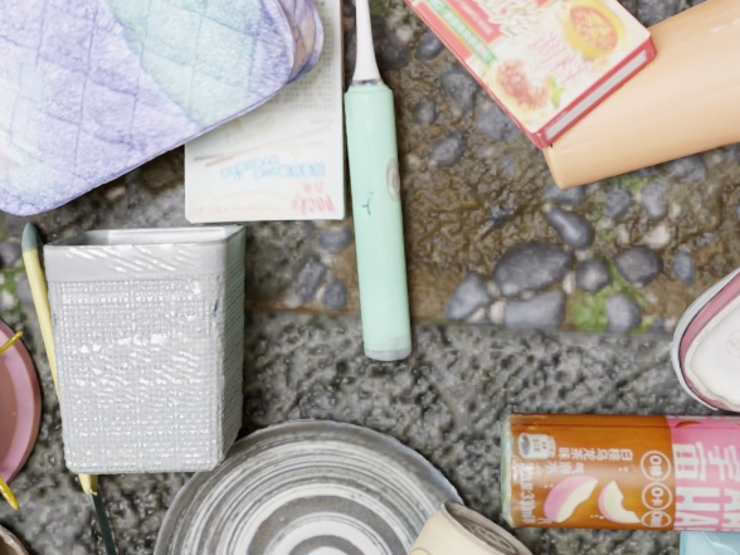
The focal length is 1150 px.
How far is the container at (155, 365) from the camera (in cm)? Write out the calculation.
Opposite edges: (143, 228), (143, 472)
Actual size ≈ 12.5 cm
Size in the image = 472 - 228 = 244 px
Depth = focal length * actual size / size in the image = 1150 * 12.5 / 244 = 58.9 cm
